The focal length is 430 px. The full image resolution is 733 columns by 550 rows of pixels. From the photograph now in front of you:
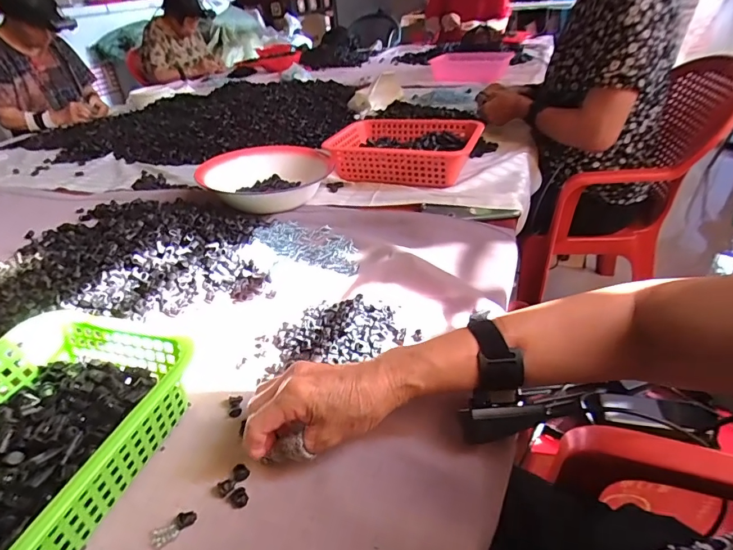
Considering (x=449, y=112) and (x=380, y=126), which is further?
(x=449, y=112)

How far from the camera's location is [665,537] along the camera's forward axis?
0.42m

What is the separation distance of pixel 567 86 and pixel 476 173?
1.291ft

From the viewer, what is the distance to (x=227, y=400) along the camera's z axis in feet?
1.45

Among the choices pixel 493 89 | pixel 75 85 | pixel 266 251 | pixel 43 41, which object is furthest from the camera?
pixel 75 85

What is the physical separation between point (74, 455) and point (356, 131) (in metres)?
0.94

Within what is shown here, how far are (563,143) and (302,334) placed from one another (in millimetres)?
927

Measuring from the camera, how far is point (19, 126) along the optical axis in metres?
2.00

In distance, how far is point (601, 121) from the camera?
0.98m

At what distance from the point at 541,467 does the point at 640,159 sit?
869mm

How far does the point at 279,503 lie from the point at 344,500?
53 mm

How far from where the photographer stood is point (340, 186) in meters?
0.94

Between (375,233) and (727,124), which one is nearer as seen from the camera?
(375,233)

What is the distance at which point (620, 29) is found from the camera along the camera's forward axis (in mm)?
911

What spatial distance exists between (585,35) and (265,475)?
1.15 metres

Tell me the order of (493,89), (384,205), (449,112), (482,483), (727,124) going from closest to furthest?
1. (482,483)
2. (384,205)
3. (727,124)
4. (493,89)
5. (449,112)

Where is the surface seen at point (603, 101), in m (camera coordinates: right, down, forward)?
(0.520, -0.381, 0.945)

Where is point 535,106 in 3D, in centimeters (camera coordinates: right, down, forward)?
(46.0, -45.8, 116.8)

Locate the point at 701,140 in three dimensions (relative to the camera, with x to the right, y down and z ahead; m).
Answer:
(0.733, -0.294, 0.942)

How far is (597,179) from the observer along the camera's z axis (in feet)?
3.33

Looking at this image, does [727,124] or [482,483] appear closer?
[482,483]

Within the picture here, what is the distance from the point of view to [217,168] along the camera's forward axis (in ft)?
2.91

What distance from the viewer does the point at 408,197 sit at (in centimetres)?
83.8
